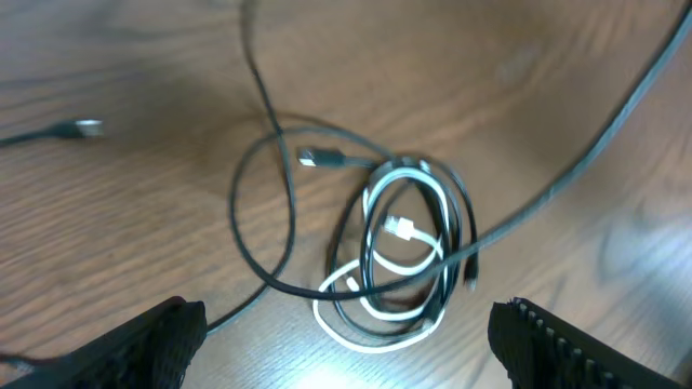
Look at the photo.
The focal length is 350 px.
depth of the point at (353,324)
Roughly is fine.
approx. 0.30 m
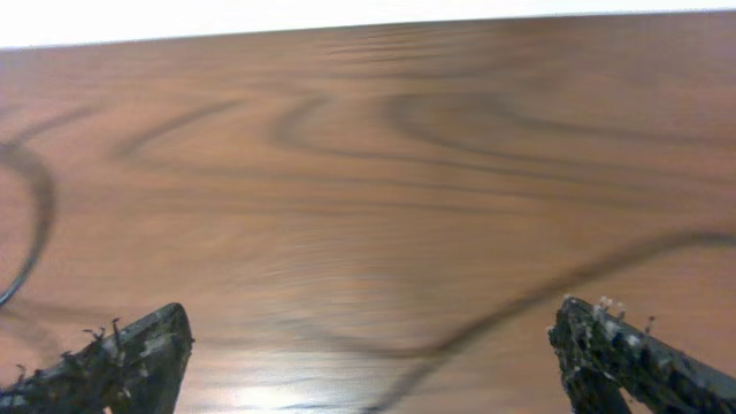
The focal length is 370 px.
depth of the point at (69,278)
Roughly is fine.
approx. 0.30 m
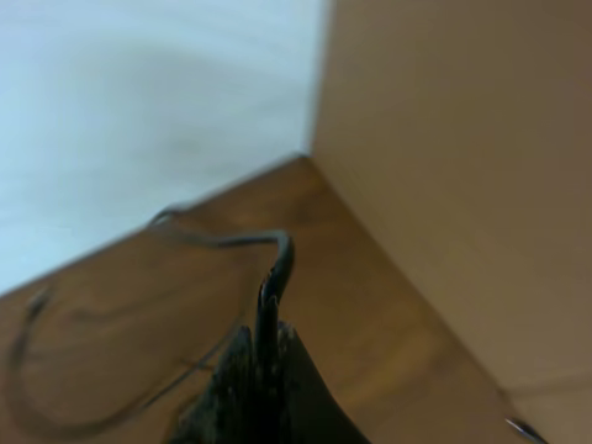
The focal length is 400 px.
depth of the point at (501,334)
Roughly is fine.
approx. 0.44 m
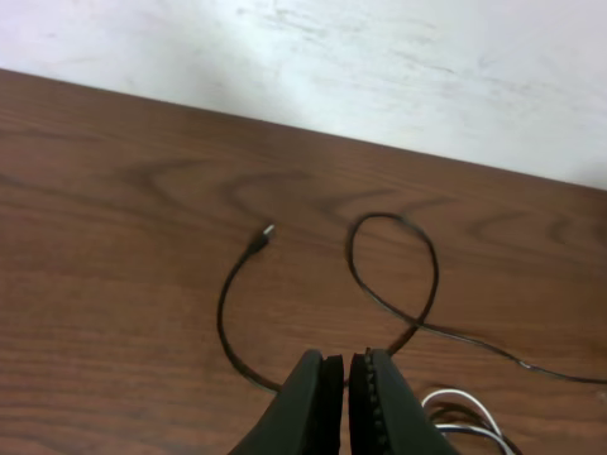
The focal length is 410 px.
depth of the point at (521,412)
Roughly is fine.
approx. 0.43 m
